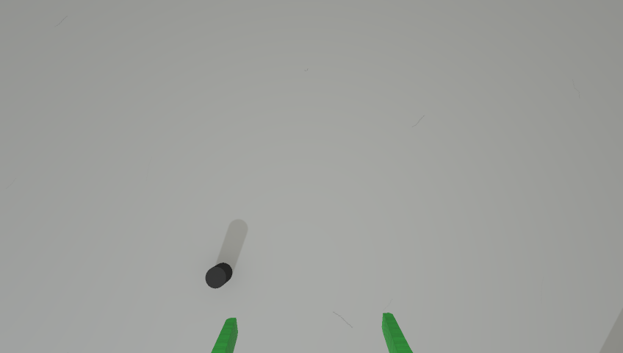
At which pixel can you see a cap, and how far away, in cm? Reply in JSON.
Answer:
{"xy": [218, 275], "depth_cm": 21.1}

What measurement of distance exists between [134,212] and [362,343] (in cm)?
21.8

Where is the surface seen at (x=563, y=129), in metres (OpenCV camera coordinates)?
(0.212, -0.040, 0.230)

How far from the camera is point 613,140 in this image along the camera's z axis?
228mm

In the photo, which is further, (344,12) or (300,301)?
(344,12)

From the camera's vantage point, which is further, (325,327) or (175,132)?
(175,132)

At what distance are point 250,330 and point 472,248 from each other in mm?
192

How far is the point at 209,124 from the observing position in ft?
0.787

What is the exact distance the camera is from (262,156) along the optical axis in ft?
0.772

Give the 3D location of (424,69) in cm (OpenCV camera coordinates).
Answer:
(9.9, -9.4, 23.9)

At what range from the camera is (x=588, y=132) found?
0.752 ft

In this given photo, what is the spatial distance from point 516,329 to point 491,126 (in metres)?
0.164

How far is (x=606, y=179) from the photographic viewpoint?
22.5 cm

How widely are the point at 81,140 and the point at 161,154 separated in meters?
0.074

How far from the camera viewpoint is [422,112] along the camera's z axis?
0.771 feet

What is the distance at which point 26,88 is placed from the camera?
9.78 inches

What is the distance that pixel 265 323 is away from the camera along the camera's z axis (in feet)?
0.725
